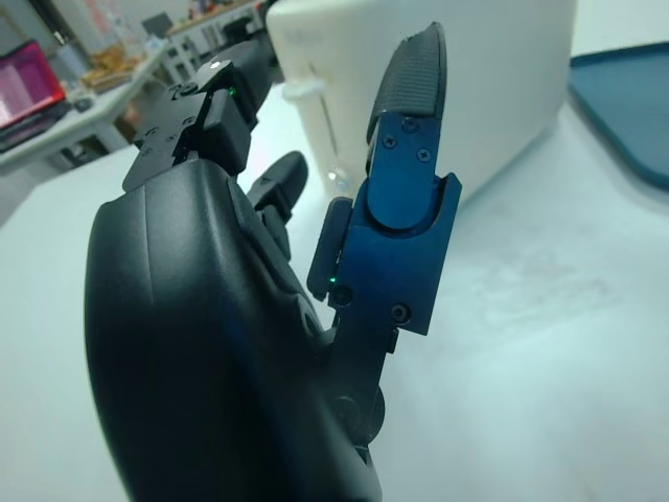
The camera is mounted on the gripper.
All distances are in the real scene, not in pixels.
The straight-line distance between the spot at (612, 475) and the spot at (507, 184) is 190mm.
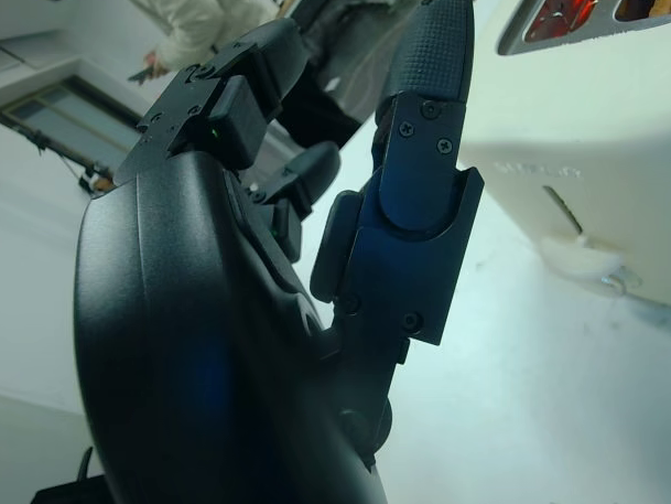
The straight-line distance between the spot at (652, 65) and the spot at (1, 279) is 1320mm.
